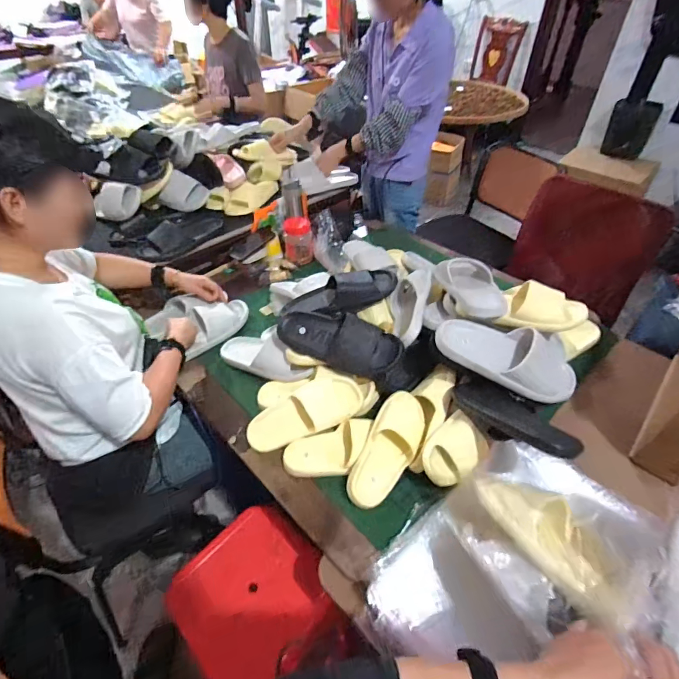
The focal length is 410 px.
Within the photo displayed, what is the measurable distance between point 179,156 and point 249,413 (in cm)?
89.0

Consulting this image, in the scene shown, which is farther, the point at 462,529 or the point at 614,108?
the point at 614,108

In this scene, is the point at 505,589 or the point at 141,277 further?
the point at 141,277

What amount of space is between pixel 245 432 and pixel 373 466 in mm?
276

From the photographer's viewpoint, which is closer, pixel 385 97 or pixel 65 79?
pixel 385 97

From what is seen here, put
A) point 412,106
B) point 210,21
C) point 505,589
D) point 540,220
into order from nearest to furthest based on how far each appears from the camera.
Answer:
point 505,589 < point 412,106 < point 540,220 < point 210,21

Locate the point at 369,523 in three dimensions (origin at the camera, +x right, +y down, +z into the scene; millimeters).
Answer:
(54, 328, 730)

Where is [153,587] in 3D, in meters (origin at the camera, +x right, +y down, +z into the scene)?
(-0.555, 0.742, 1.225)

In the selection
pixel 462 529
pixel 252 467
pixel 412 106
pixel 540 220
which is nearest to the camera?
pixel 462 529

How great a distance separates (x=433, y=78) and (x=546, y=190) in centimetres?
57.1

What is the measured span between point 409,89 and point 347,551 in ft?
3.934

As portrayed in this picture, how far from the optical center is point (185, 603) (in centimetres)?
82.8

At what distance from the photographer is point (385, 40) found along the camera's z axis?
1.193m

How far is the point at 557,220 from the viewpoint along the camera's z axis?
1.407m

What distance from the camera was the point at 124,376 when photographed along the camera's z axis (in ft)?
2.522

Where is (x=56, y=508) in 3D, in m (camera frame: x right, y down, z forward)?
(-0.642, 0.384, 0.929)

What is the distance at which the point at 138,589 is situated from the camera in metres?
1.200

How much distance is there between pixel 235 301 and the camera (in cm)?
113.2

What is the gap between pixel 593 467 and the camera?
0.854m

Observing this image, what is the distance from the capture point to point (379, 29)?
3.938ft

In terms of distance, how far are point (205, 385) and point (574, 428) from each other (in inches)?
32.99

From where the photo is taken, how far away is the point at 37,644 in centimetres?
78.9

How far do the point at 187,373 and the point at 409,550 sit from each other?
649mm
